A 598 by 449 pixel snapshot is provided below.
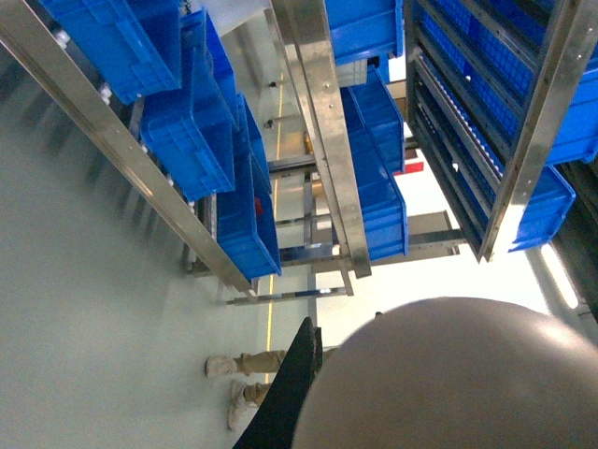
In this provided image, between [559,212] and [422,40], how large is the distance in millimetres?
917

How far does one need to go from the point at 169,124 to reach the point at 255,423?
1.068 meters

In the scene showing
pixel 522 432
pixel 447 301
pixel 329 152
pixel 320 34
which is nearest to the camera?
pixel 522 432

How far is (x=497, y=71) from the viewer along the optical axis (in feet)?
3.775

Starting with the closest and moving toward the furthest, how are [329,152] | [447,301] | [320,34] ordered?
[447,301]
[320,34]
[329,152]

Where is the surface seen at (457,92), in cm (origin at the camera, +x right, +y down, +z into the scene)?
(57.6, -54.1, 143.8)

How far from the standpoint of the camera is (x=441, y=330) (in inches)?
3.01

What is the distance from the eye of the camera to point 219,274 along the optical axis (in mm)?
1569

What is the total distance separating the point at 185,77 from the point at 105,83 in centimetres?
25.5

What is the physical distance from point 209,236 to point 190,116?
0.462 metres

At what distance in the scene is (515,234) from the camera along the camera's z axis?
140.5 centimetres

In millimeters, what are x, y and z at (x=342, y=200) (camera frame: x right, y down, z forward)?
(110, -101, 1178)

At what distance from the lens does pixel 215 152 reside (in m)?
1.384

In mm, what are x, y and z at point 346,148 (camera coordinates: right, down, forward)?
(103, -224, 998)

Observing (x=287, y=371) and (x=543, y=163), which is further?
(x=543, y=163)

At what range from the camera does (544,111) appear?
0.913 m

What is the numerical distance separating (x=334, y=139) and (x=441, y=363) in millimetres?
943

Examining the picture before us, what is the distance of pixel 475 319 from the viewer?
77 millimetres

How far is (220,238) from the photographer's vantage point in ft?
4.765

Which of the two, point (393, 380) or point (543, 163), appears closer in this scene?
point (393, 380)

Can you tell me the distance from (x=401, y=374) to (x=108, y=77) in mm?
1071

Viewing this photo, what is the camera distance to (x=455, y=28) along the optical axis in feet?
4.361

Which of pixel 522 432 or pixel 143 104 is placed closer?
pixel 522 432
